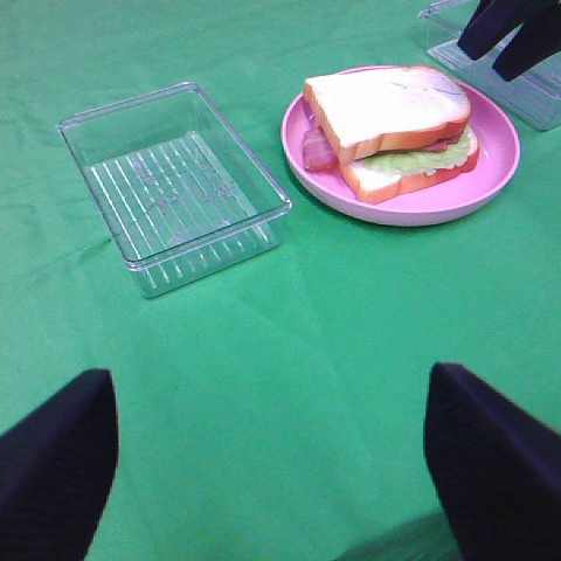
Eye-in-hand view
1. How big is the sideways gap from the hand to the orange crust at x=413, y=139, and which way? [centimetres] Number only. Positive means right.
+12.8
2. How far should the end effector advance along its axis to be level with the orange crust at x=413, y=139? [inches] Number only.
15.3
